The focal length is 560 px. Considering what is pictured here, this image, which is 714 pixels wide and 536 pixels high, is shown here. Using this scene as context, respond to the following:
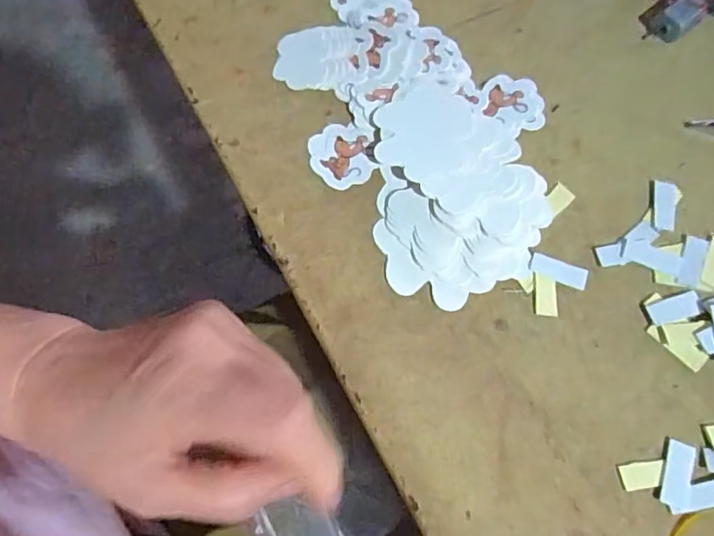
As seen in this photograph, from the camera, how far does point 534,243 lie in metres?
0.28

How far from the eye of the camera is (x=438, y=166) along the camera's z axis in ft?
0.95

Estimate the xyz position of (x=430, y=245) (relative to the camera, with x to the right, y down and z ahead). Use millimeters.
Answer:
(37, -12, 284)

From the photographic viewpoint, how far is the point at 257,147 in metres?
0.31

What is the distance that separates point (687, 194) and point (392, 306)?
17.0cm

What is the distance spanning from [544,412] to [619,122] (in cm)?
17.3

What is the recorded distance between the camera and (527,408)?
0.26 meters

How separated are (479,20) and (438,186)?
0.13 meters

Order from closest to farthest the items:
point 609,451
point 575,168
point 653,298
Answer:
1. point 609,451
2. point 653,298
3. point 575,168

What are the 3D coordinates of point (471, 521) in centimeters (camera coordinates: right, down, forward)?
(4.9, 10.9, 23.8)

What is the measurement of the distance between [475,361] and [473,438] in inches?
1.40

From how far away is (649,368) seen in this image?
0.26 metres

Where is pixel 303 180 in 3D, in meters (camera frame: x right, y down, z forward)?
(-0.029, -0.047, 0.300)

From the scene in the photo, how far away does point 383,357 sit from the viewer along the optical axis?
26.6cm

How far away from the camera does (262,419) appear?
0.19 meters

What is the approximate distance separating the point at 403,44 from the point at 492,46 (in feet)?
0.20

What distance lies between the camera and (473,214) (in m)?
0.28

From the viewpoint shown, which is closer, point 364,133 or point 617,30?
point 364,133

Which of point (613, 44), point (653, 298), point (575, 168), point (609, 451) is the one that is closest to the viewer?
point (609, 451)

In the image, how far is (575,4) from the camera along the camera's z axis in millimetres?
356

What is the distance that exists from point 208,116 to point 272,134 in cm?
3.9

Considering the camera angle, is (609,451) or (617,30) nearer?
(609,451)
